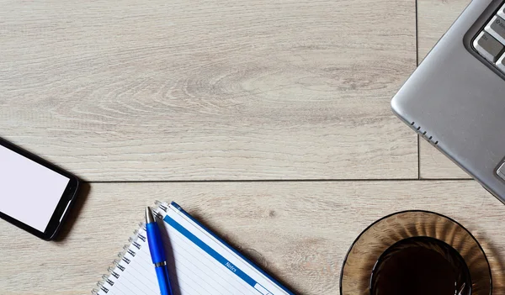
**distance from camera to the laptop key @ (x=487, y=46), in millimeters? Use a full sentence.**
From the viewpoint of this photo, the laptop key @ (x=487, y=46) is 696 mm away.

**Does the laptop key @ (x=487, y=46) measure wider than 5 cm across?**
no

